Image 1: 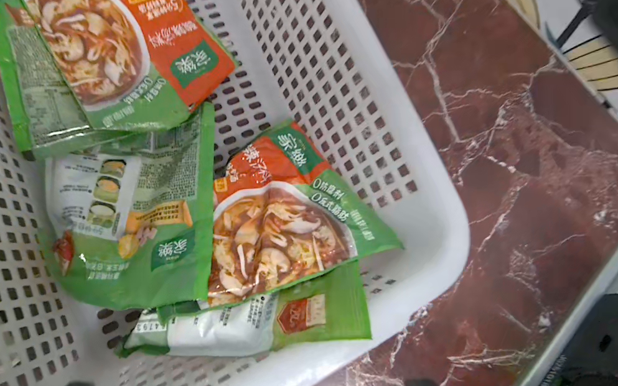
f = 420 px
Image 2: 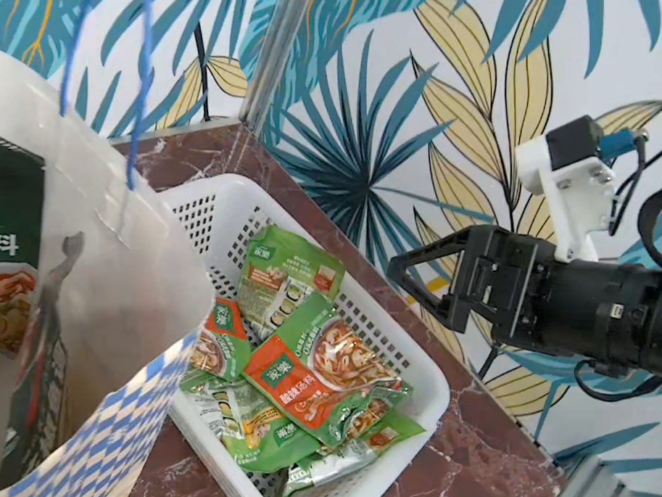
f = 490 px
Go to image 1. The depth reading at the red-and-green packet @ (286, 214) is 27.8 cm.
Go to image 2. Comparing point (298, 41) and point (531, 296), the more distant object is point (298, 41).
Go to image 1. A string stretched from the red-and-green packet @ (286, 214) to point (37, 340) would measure 16.0 cm.
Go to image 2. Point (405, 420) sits 48.9 cm from the camera.
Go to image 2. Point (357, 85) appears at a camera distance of 82.5 cm.
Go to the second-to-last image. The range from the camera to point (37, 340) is 21.6 cm.
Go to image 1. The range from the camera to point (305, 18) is 29.6 cm.
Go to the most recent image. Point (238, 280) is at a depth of 59.6 cm.
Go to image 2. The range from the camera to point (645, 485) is 71.4 cm.
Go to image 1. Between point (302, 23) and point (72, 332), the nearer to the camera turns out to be point (72, 332).
